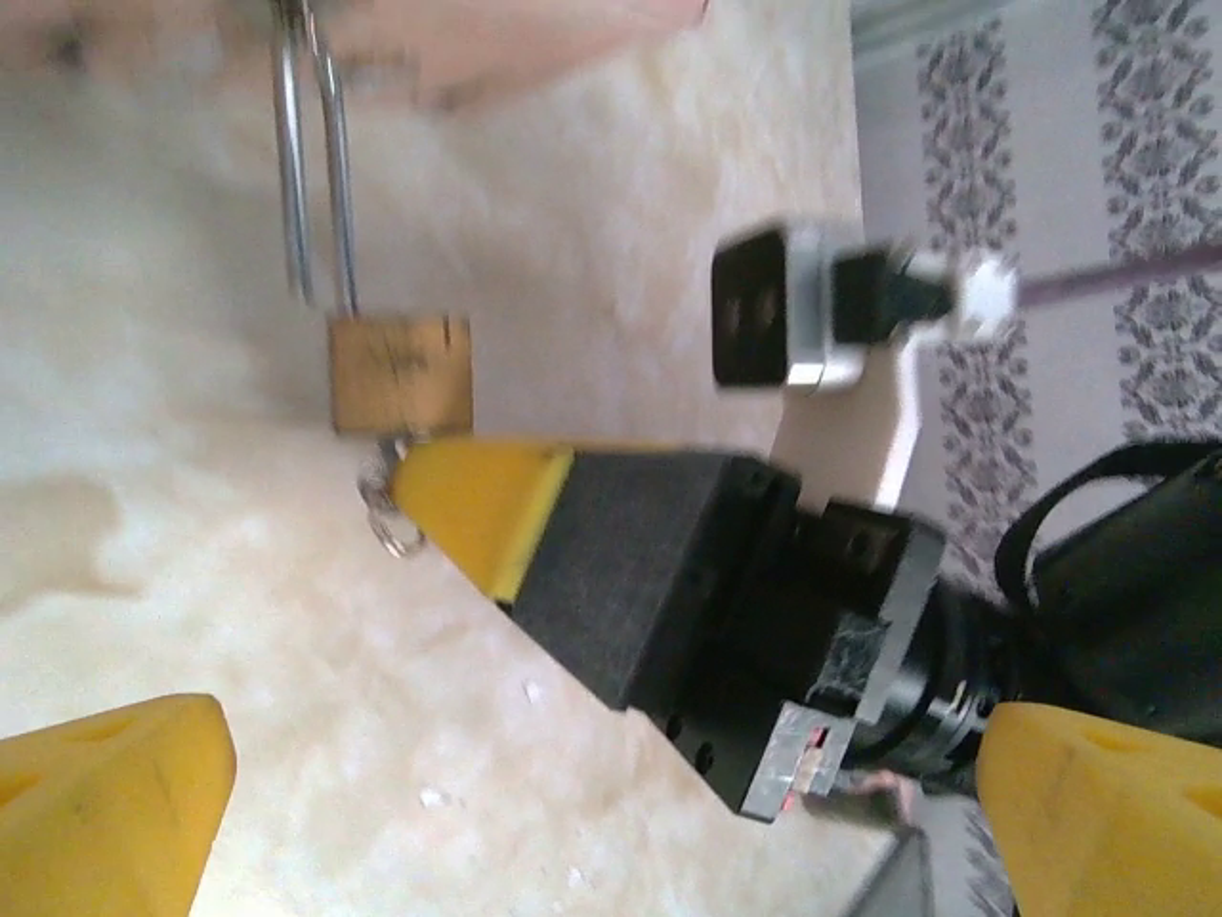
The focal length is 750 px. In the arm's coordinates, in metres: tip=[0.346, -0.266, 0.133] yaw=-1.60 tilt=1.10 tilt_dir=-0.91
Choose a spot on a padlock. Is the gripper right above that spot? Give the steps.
Padlock: pixel (400, 373)
Where the gripper would land: (143, 669)
Gap right in the picture ≈ 0.019 m
Gap up in the picture ≈ 0.062 m
Picture right, in the arm's axes = (cos(yaw), sin(yaw)) = (cos(-1.60), sin(-1.60)) = (-0.029, -1.000)
Picture up, in the arm's axes = (-sin(yaw), cos(yaw)) = (1.000, -0.029)
Move = gap right * picture right + gap up * picture up = 0.019 * (-0.029, -1.000) + 0.062 * (1.000, -0.029) = (0.061, -0.021) m
New position = tip + move = (0.346, -0.266) + (0.061, -0.021) = (0.407, -0.287) m
Length of the move = sqrt(0.061^2 + (-0.021)^2) = 0.065 m
Lined up (within 0.02 m)? 0.065 >= 0.02, so no
